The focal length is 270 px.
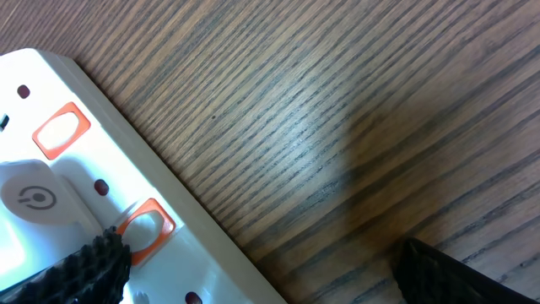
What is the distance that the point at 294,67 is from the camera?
10.7cm

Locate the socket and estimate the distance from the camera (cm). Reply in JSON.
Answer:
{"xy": [51, 194], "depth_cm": 8.7}

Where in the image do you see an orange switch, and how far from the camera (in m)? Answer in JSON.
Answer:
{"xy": [144, 228], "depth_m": 0.102}

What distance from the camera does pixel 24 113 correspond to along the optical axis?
0.370ft

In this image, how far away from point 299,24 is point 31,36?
14.2cm

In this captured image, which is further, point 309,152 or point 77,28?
point 77,28

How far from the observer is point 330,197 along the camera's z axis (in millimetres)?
106

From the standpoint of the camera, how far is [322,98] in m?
0.105

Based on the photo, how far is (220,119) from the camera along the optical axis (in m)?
0.117

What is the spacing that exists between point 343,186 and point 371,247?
0.083ft

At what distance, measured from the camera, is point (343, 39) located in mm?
101

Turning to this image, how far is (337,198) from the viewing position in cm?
10.5

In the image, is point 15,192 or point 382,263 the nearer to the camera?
point 15,192

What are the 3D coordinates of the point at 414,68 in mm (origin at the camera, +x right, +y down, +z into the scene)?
(52, -29, 95)

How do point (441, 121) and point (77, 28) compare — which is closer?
point (441, 121)

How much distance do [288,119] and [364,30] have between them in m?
0.043

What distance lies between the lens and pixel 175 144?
0.405ft

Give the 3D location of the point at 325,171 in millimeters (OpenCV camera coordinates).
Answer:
(22, 8, 106)
